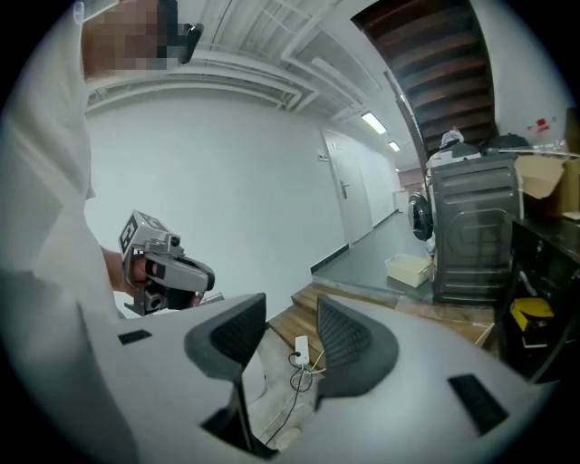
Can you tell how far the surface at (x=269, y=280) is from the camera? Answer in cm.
about 134 centimeters
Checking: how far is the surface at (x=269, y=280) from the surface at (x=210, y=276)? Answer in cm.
about 129 centimeters
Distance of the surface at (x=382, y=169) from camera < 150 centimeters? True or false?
false
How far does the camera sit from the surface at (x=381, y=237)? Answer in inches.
about 88 inches
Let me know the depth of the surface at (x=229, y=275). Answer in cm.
about 112 centimeters
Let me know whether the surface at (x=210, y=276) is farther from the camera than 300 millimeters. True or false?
false
